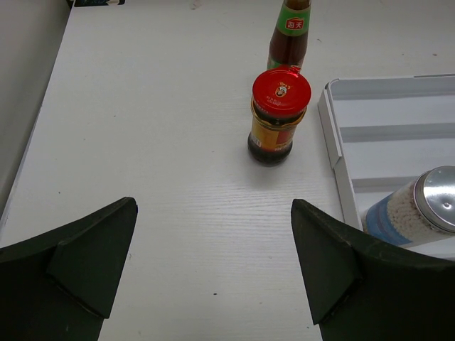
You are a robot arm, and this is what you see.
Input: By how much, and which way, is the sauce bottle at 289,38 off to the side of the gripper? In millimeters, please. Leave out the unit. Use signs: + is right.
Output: 91
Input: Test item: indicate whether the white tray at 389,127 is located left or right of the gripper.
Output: right
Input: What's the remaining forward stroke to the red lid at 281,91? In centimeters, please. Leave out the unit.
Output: 18.4
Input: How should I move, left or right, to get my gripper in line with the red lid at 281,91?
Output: right
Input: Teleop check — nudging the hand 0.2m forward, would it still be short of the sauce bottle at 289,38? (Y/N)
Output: Y
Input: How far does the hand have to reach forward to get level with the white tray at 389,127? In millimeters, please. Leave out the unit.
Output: 237
